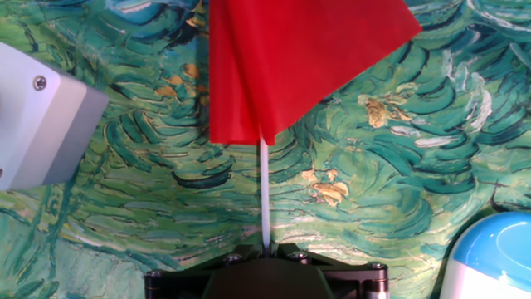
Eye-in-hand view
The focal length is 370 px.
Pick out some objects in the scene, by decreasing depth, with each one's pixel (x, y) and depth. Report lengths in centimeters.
1. blue and white container: [491, 259], 26.4 cm
2. white plastic box: [49, 118], 21.1 cm

